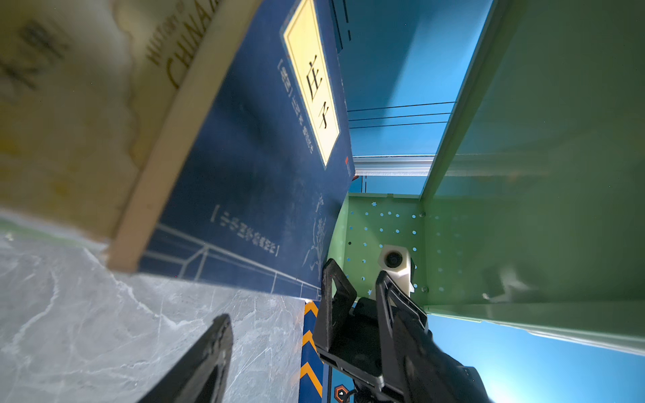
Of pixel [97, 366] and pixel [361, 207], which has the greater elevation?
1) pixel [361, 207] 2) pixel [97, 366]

1

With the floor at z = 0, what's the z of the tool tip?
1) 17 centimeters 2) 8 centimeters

1

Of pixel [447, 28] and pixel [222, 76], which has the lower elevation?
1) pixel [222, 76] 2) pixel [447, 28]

1

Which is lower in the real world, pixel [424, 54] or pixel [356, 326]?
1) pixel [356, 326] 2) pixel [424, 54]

1

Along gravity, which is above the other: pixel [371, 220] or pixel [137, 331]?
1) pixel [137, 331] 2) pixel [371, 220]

2

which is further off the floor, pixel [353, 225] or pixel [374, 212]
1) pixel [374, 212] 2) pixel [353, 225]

1

